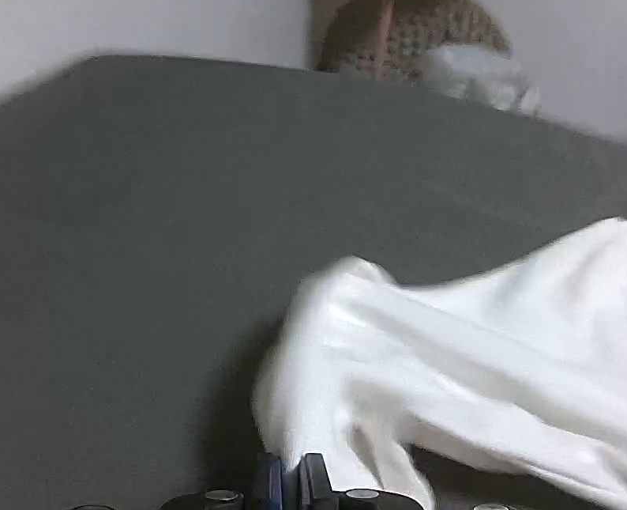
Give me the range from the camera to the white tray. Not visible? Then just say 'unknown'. unknown
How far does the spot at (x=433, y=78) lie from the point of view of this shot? about 1228 mm
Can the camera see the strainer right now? no
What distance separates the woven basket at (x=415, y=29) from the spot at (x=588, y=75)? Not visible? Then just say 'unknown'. about 488 mm
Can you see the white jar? no
